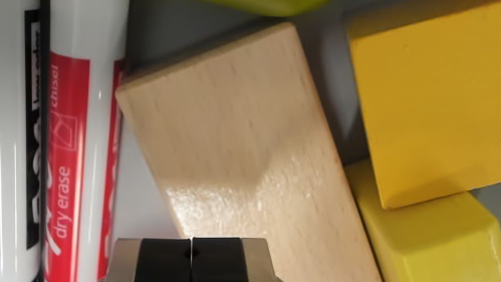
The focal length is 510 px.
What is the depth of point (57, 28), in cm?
12.0
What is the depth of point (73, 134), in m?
0.13
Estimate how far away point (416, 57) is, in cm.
10.6
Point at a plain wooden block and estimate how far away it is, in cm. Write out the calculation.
Position in the image: (229, 121)
Opposite edges: (182, 232), (344, 175)
Size in pixels = sqrt((344 - 182)**2 + (232 - 175)**2) = 172 px
Physical size ~ 4.3 cm
Depth = focal length * physical size / size in pixels = 510 * 4.3 / 172 = 12.8 cm
